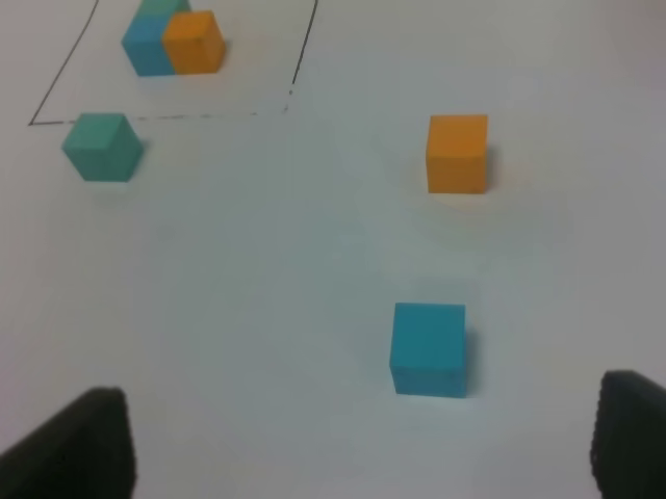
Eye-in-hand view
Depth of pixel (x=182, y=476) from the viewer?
Roughly 0.374 m.
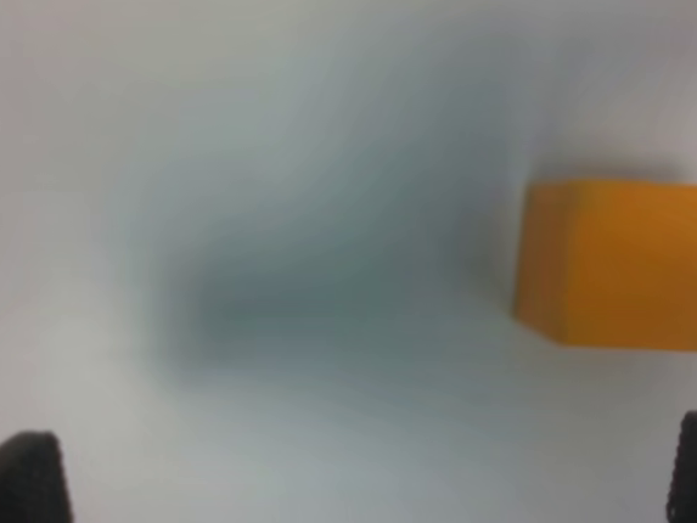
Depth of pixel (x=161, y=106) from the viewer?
Roughly 0.206 m.
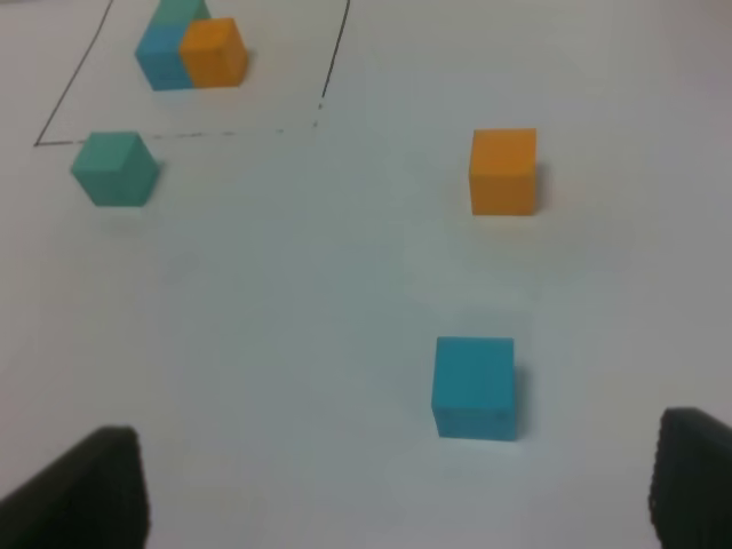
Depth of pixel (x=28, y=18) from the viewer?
Roughly 0.771 m.
